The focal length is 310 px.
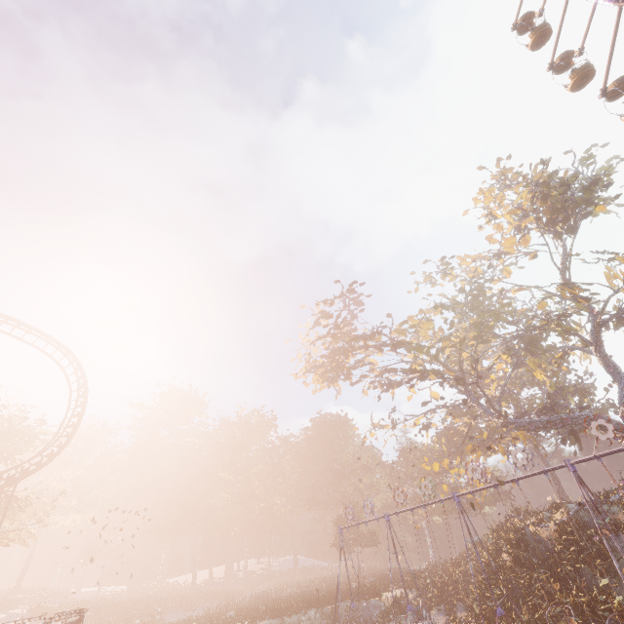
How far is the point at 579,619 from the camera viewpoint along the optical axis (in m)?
14.6

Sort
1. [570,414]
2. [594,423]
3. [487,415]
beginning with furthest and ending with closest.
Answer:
[487,415] > [570,414] > [594,423]

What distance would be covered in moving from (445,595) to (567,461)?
2246cm

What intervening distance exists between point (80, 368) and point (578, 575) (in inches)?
1510

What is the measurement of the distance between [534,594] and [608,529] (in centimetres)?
902

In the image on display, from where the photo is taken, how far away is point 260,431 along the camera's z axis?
79.9m

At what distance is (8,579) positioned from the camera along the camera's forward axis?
74250 mm

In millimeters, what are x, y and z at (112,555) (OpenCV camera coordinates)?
(-39682, 48414, 62094)

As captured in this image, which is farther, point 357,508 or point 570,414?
point 357,508

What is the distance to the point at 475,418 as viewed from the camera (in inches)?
1133

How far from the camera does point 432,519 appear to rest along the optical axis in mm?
64438

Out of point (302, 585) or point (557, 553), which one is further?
point (302, 585)

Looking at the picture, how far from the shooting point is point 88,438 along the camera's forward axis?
5841 cm

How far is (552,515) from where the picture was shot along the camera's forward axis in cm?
2206

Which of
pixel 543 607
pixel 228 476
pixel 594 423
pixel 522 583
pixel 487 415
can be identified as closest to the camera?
pixel 594 423

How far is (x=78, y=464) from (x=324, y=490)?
148 feet

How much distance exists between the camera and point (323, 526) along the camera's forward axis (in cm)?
7950

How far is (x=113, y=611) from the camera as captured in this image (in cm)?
4331

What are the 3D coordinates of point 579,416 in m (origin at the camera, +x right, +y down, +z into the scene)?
(19.85, 7.77, 23.14)

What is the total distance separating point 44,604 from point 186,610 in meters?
19.6

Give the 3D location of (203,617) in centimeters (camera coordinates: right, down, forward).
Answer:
(-1188, 3340, 3409)

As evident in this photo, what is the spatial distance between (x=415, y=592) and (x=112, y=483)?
62.1 metres

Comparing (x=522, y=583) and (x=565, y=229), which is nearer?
(x=522, y=583)
